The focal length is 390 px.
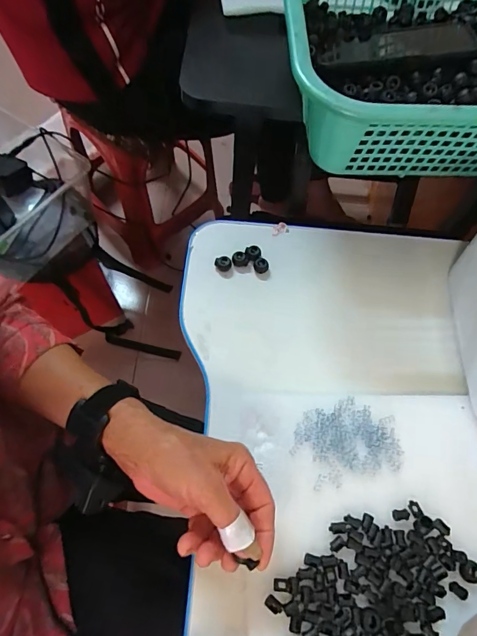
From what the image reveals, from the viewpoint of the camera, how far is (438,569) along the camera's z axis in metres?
0.331

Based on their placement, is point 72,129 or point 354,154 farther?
point 72,129

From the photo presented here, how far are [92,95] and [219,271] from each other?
1.745 ft

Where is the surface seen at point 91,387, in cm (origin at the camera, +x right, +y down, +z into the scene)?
(-12.5, 6.0, 33.3)

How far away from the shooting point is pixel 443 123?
1.046 ft

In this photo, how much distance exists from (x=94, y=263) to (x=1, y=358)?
69.9 centimetres

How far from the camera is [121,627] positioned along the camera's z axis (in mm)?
391

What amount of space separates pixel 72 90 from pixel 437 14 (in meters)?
0.635

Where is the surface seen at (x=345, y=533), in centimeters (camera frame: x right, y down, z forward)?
(9.6, 19.3, 34.1)

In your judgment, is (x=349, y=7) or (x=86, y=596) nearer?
(x=86, y=596)

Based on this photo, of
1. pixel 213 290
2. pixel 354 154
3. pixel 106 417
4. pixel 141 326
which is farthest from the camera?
pixel 141 326

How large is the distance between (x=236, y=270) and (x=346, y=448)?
23.5 centimetres

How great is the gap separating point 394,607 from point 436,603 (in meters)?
0.038

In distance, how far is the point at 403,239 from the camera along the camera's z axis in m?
0.498

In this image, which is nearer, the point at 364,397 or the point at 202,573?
the point at 202,573

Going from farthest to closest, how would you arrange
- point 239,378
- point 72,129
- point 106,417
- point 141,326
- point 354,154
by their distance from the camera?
point 141,326, point 72,129, point 239,378, point 354,154, point 106,417

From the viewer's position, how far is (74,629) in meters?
0.386

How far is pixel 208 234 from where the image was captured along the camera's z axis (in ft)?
1.636

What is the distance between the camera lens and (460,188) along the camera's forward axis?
62.1 centimetres

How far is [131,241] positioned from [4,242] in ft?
1.369

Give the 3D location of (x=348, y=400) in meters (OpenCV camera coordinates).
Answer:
(0.112, 0.084, 0.393)

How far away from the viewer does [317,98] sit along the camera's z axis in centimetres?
31.0

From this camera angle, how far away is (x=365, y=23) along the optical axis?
0.483 meters
